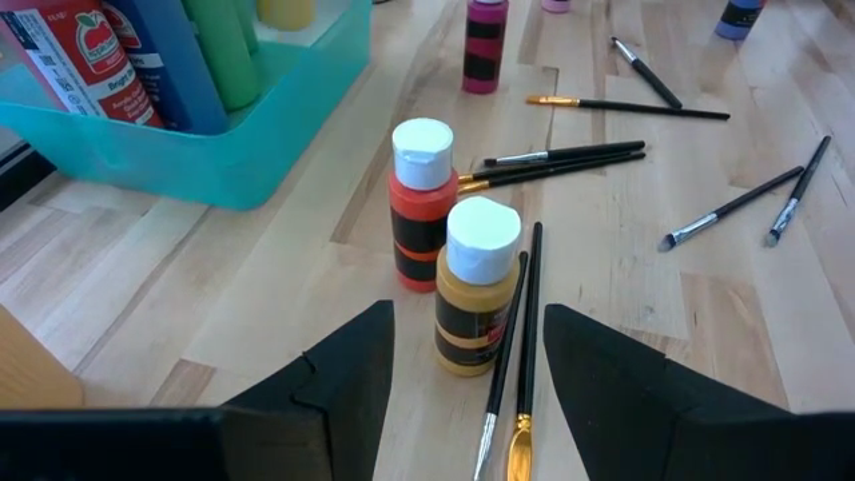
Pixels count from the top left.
Input: How far must I push the gripper forward so the fingertips line up with the ochre bottle seen at (476, 265)? Use inches. Roughly is fine. Digits only.
Output: 2
Input: How far must I push the gripper forward so the fingertips line up with the blue paint bottle seen at (152, 27)? Use inches. Roughly is fine. Digits only.
Output: 8
Input: How far must I push the gripper forward so the fingertips line up with the red bottle seen at (58, 28)? Use inches. Roughly is fine. Digits only.
Output: 7
Input: how far should the hand go to the side and up or down to be in front of the blue paint bottle seen at (152, 27)
Use inches. Roughly is fine. Digits only. Use signs: + is right and up.
Output: (-8, 4)
Input: Side of the red bottle seen at (58, 28) with respect to the end effector: left or right?
Output: left
